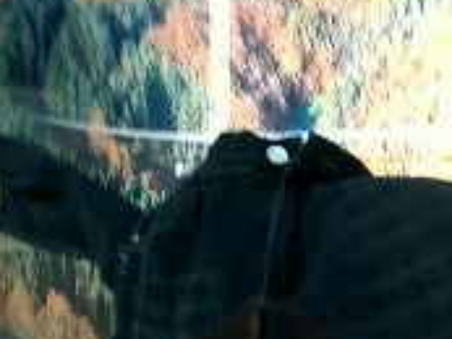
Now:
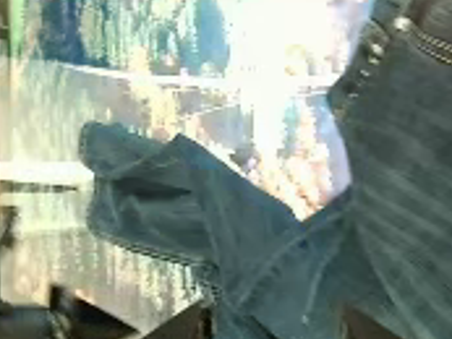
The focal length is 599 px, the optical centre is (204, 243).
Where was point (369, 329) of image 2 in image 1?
on the gripper
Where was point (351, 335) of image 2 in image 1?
on the gripper
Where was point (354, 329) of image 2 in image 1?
on the gripper
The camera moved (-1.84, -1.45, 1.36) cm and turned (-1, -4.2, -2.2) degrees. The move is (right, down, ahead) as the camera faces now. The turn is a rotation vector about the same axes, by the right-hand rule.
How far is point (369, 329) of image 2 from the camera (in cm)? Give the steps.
In image 1: it moves with the camera, so can't triangulate
Depth ≈ 14.5 cm
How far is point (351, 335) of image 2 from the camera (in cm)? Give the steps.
In image 1: it moves with the camera, so can't triangulate
Depth ≈ 14.6 cm
